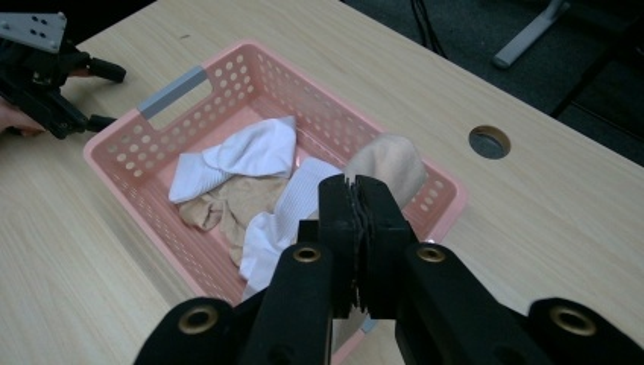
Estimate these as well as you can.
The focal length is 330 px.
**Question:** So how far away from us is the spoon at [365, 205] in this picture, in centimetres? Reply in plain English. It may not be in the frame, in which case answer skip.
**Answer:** skip

**Question:** Report the point-to-point distance between the spot at pixel [427, 297] and the white sock at [245, 157]. Measure in centimetres. Reply in plain English. It may not be in the frame, in which case answer skip.
**Answer:** My estimate is 32.8 cm.

